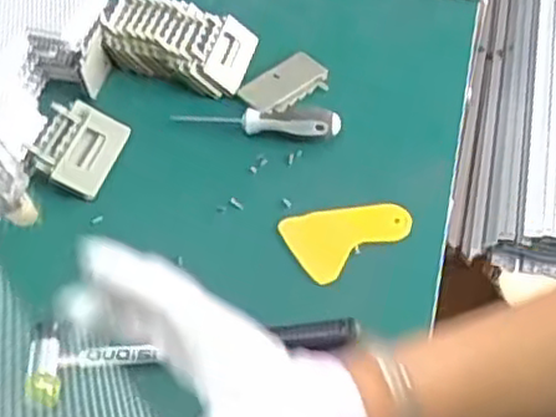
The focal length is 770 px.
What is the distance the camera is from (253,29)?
78.7cm

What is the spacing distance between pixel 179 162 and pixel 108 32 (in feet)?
0.540

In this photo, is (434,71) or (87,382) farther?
(434,71)

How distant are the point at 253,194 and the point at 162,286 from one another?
0.308 metres

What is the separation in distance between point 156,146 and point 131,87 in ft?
0.298

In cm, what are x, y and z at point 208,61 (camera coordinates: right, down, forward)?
(-6.7, -14.1, 73.9)

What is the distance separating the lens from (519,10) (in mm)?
1066

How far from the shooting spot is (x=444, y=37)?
32.26 inches

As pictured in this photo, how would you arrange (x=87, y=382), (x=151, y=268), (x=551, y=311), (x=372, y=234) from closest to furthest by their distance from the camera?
(x=151, y=268), (x=551, y=311), (x=87, y=382), (x=372, y=234)

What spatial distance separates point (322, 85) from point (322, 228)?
0.176m

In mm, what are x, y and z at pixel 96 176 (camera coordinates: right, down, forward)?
(-160, -28, 677)

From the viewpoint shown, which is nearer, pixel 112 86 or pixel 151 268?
pixel 151 268

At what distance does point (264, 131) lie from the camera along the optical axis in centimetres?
70.3

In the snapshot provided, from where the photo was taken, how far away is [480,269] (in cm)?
91.3

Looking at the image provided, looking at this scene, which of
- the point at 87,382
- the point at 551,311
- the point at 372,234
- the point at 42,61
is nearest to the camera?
the point at 551,311

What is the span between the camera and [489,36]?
1031 millimetres

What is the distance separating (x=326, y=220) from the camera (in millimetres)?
645

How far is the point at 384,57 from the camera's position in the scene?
2.579ft

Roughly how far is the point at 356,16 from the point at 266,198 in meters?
0.235

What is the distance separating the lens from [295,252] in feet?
2.057

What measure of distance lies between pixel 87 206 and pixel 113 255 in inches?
12.30

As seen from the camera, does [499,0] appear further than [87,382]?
Yes

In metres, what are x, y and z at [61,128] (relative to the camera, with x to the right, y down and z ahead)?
(-0.194, -0.071, 0.691)
